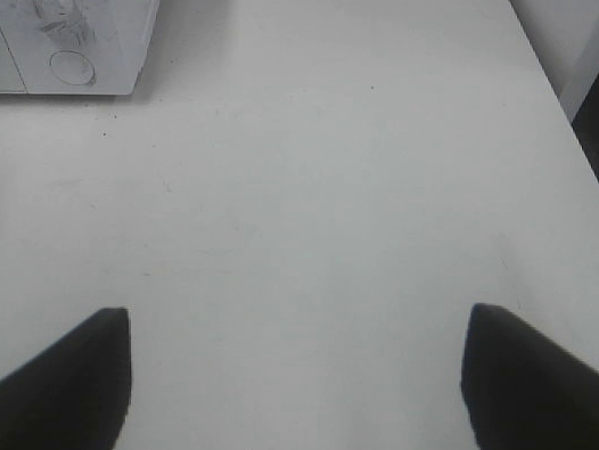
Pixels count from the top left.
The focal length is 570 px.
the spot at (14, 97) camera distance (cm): 52.7
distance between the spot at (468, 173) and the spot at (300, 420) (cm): 25.3
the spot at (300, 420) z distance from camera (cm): 35.2
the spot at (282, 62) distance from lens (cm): 57.2
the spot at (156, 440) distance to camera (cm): 34.5
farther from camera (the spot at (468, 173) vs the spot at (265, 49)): spot at (265, 49)
